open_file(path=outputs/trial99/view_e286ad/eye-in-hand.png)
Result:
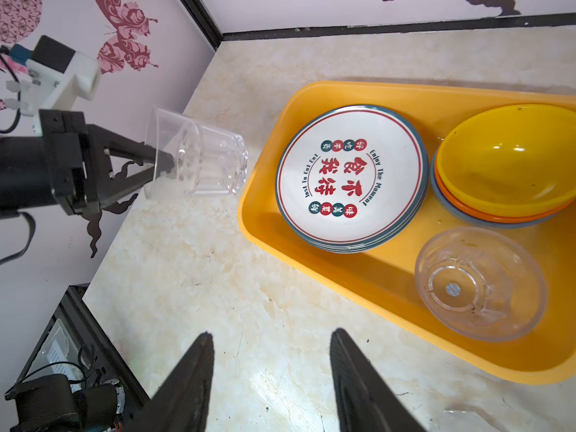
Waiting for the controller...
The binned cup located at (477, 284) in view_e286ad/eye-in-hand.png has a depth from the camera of 28.1 cm.
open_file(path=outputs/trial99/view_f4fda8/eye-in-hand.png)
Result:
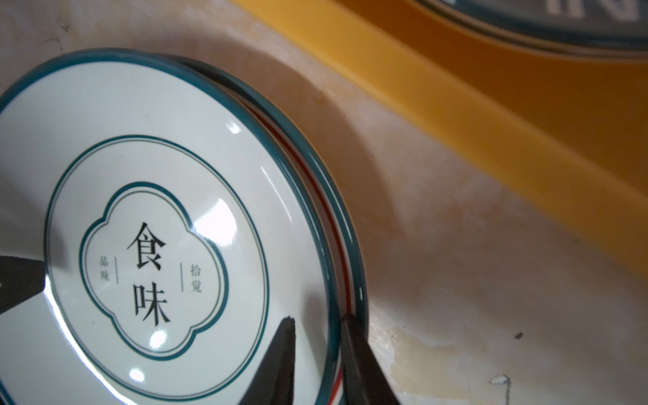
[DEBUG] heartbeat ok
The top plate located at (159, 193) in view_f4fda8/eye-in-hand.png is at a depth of 11.6 cm.
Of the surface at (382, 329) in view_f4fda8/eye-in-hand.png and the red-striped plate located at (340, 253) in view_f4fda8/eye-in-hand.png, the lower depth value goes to the red-striped plate located at (340, 253) in view_f4fda8/eye-in-hand.png.
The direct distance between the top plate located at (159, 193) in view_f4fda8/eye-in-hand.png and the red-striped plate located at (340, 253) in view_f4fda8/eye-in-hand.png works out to 9.2 cm.
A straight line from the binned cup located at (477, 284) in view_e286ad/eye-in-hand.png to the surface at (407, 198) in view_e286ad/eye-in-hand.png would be 11.2 cm long.
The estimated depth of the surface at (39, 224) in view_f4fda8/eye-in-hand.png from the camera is 12.8 cm.
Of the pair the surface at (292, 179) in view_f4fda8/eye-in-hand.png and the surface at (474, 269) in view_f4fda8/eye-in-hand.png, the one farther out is the surface at (474, 269) in view_f4fda8/eye-in-hand.png.
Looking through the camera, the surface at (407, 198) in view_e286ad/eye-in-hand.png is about 29.5 cm away.
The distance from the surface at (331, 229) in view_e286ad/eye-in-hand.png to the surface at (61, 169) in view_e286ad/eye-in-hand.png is 28.2 cm.
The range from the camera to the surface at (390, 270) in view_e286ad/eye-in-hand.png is 31.7 cm.
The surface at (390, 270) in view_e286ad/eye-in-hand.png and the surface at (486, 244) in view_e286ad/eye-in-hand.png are 10.4 cm apart.
